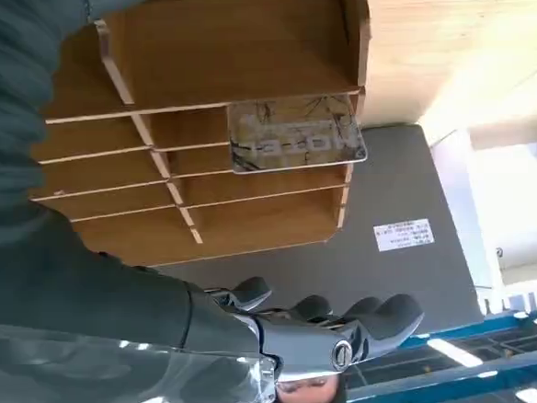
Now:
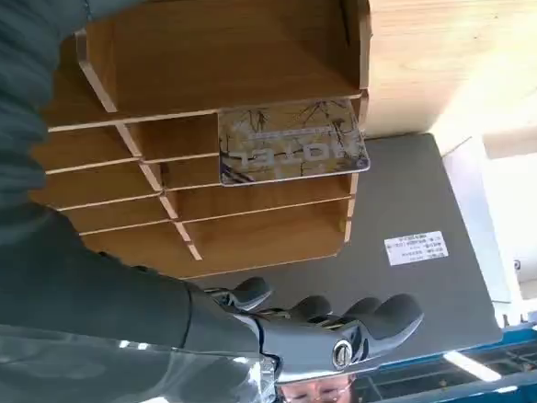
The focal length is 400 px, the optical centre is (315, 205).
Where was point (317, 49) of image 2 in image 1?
[319, 47]
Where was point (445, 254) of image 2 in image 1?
[431, 241]
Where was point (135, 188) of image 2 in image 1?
[145, 174]
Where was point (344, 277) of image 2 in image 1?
[335, 262]
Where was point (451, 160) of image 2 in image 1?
[437, 151]
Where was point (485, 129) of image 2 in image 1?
[472, 121]
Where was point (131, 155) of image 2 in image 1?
[143, 143]
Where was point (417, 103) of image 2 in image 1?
[408, 96]
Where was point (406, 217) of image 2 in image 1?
[395, 205]
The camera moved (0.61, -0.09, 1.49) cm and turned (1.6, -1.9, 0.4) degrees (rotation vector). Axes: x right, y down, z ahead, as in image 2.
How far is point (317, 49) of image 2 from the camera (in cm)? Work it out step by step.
In image 1: (319, 47)
Lens distortion: small
With the camera's turn undone = (319, 47) rotated by (-1.6, 1.9, -0.4) degrees = (331, 60)
Shift in x = 331 − 317 = 14 px
Pixels from centre = 331 − 315 = 16 px
Depth = (focal length × move right − pixels from centre × move ahead) ÷ shift = (400 × 0.61 − 16 × 1.49) ÷ 14 = (244 − 23.84) ÷ 14 = 220.16 ÷ 14 = 15.7 cm
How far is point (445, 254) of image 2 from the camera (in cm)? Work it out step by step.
In image 1: (431, 241)
Lens distortion: small
With the camera's turn undone = (431, 241) rotated by (-1.6, 1.9, -0.4) degrees = (446, 252)
Shift in y = 252 − 254 = -2 px, too small to triangulate
Estimated depth ≈ 41.2 cm
